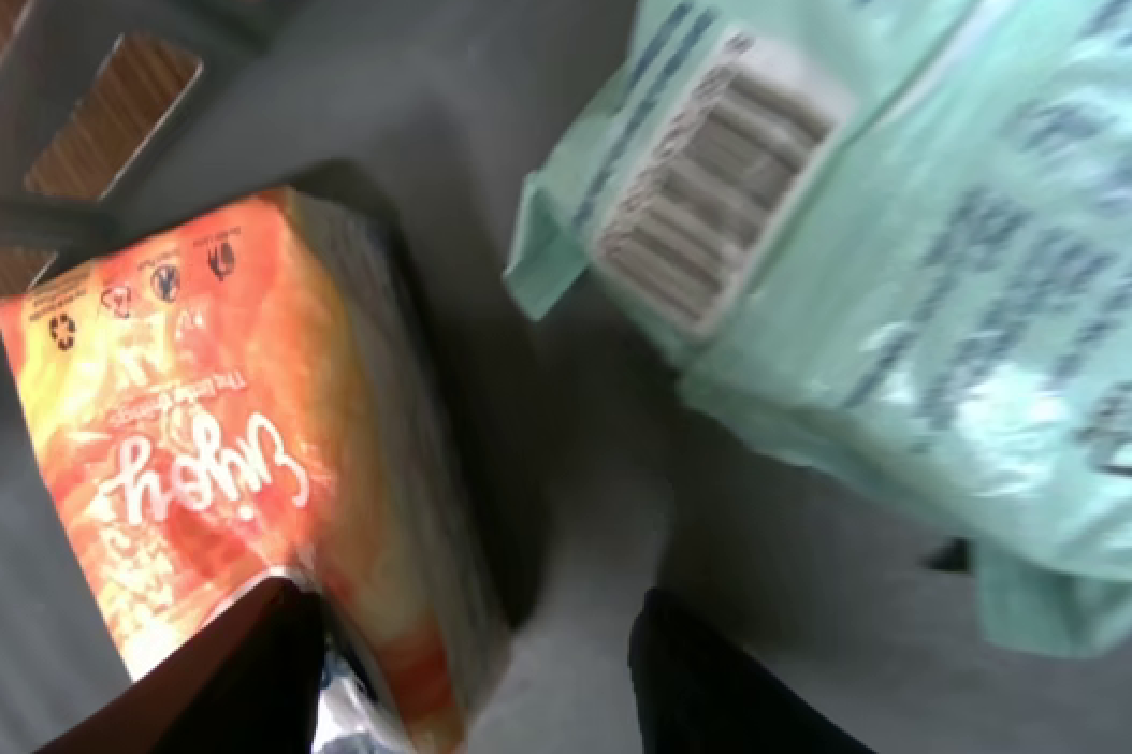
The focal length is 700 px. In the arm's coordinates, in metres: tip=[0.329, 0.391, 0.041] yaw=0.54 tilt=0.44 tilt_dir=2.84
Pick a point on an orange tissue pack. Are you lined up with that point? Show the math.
Orange tissue pack: pixel (233, 413)
Spot straight below the gripper: (464, 620)
Offset right in the picture ≈ -0.026 m
Offset up in the picture ≈ 0.029 m
Picture right, in the arm's axes = (cos(yaw), sin(yaw)) = (cos(0.54), sin(0.54)) = (0.858, 0.514)
Picture up, in the arm's axes = (-sin(yaw), cos(yaw)) = (-0.514, 0.858)
Move = offset right · picture right + offset up · picture up = -0.026 · (0.858, 0.514) + 0.029 · (-0.514, 0.858) = (-0.037, 0.012) m
Goal = tip + move = (0.329, 0.391) + (-0.037, 0.012) = (0.292, 0.403) m
Distance to move = √((-0.037)² + 0.012²) = 0.039 m
Lined up (within 0.02 m)? 0.039 ≥ 0.02, so no
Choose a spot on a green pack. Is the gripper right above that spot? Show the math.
Green pack: pixel (843, 187)
Spot straight below the gripper: (464, 620)
Offset right in the picture ≈ 0.041 m
Offset up in the picture ≈ 0.056 m
Picture right, in the arm's axes = (cos(yaw), sin(yaw)) = (cos(0.54), sin(0.54)) = (0.858, 0.514)
Picture up, in the arm's axes = (-sin(yaw), cos(yaw)) = (-0.514, 0.858)
Move = offset right · picture right + offset up · picture up = 0.041 · (0.858, 0.514) + 0.056 · (-0.514, 0.858) = (0.006, 0.069) m
Goal = tip + move = (0.329, 0.391) + (0.006, 0.069) = (0.335, 0.460) m
Distance to move = √(0.006² + 0.069²) = 0.069 m
Lined up (within 0.02 m)? 0.069 ≥ 0.02, so no
